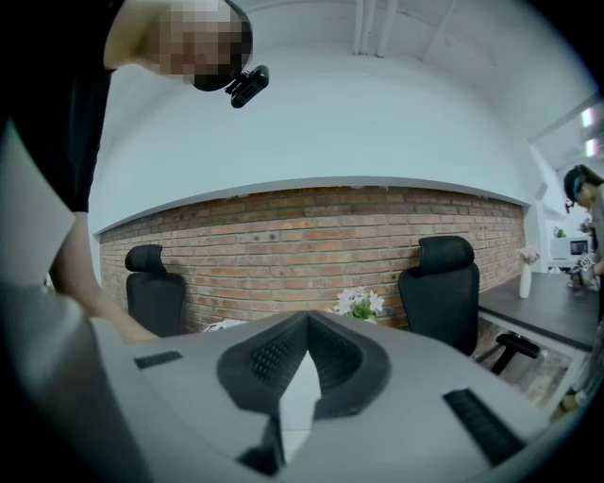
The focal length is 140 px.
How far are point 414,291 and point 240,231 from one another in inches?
36.33

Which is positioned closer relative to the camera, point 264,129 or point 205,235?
point 264,129

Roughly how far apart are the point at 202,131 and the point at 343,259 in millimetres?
1156

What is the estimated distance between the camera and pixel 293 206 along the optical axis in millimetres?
728

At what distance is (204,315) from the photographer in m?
0.704

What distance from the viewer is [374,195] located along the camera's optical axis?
2.308 feet

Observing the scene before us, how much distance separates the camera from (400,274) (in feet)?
1.912

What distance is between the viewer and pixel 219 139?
2.114ft

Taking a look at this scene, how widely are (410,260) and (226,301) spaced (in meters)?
1.027

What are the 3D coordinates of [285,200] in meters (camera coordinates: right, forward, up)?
(-0.105, 0.734, 0.196)

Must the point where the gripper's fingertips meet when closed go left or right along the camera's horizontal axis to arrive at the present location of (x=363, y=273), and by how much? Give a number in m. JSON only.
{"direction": "right", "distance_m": 0.298}

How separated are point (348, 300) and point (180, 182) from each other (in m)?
1.092

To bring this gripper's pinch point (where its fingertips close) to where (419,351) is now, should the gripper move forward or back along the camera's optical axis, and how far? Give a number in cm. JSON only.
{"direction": "back", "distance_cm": 6.3}

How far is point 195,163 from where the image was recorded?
0.644m

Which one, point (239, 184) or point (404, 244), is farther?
point (404, 244)

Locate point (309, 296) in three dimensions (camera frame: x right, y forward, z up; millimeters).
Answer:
(19, 676, -295)

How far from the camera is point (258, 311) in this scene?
0.685 metres

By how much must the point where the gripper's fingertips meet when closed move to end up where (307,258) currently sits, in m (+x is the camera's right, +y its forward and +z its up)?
(0.016, 0.590, -0.053)

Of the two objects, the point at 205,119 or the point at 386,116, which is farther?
the point at 205,119

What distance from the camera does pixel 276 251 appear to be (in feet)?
2.334

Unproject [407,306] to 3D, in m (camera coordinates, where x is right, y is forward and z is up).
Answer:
(0.455, 0.520, -0.307)

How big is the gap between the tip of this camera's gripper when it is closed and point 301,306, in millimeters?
638

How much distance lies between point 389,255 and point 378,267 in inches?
3.34

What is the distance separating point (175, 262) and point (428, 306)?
1.478 meters

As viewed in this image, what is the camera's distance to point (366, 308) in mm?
532
